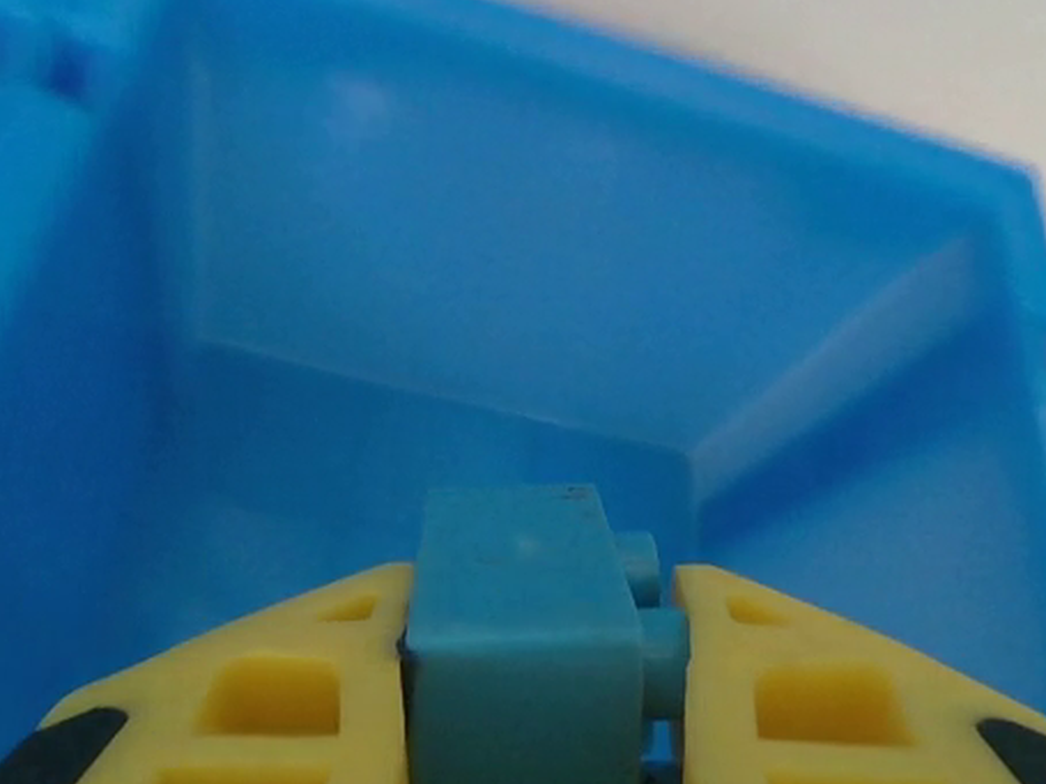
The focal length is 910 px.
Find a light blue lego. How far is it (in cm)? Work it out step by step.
Pixel: (545, 651)
Edges: (405, 663), (683, 663)
Size in pixels = 683 − 405 = 278 px
True size ≈ 2.2 cm
Depth = focal length × true size ÷ size in pixels = 910 × 2.2 ÷ 278 = 7.2 cm
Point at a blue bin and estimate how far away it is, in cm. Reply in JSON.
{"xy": [224, 233], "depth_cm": 16.9}
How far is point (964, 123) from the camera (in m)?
0.259
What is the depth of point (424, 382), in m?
0.207
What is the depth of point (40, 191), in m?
0.098
